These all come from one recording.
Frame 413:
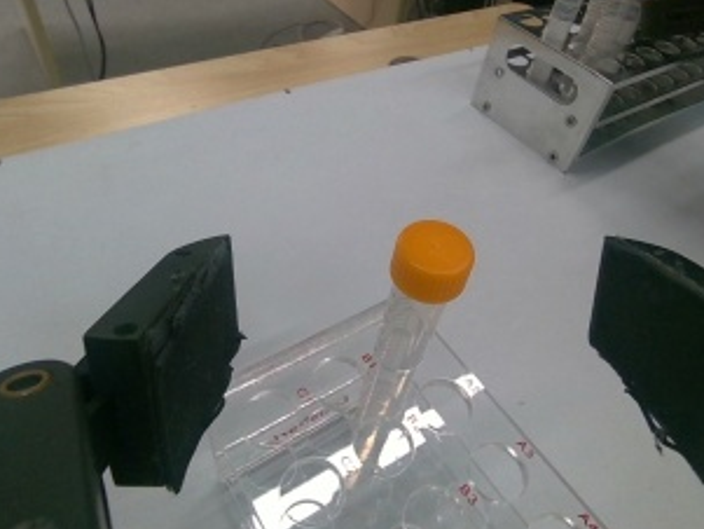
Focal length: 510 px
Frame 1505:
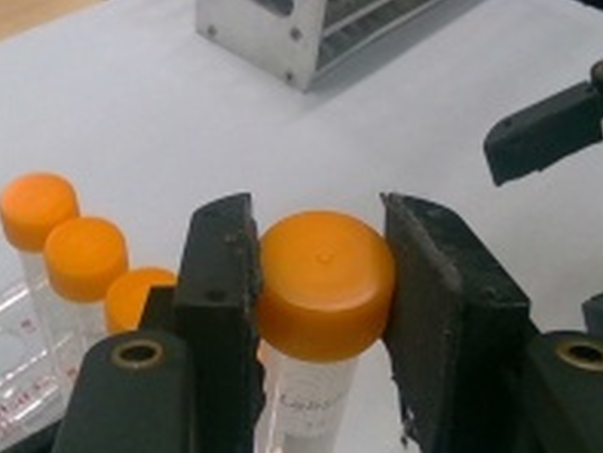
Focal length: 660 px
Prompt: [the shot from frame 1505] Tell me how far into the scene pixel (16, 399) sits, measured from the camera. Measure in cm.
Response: 18.7

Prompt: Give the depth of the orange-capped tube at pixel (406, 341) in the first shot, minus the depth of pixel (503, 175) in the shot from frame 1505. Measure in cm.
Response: -9.3

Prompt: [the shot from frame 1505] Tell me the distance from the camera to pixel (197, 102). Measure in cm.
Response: 40.8

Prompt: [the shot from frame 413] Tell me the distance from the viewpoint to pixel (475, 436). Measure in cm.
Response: 15.2

